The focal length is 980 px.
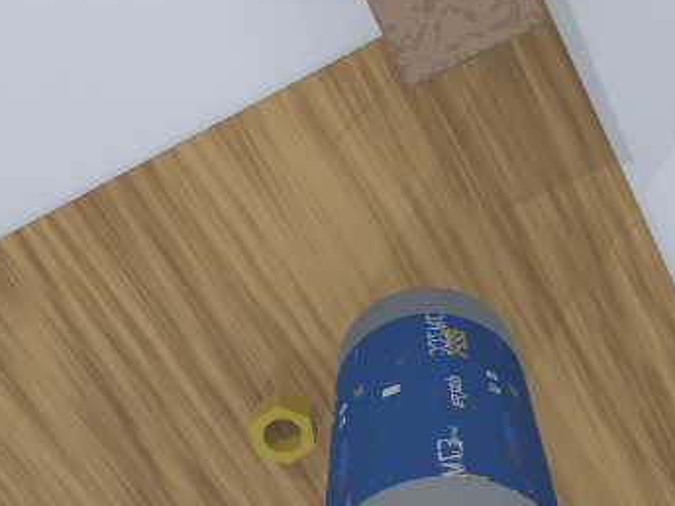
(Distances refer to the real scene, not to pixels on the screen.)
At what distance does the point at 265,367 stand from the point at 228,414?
1.8 cm

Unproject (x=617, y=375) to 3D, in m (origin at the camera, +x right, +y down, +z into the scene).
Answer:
(0.075, 0.033, 0.260)

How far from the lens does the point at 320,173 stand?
24.1 cm

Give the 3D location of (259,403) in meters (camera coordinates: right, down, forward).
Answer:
(-0.021, 0.041, 0.267)

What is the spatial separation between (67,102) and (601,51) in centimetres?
12.8

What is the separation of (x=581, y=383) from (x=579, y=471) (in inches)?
1.12

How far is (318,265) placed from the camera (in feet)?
0.823

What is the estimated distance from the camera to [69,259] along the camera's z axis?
25.3 centimetres

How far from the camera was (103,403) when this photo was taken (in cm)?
27.0

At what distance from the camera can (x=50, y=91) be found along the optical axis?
23.7 centimetres

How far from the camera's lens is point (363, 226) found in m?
0.246

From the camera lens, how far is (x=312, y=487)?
10.95 inches

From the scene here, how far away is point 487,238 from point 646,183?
0.041m

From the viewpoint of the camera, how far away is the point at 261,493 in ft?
0.918

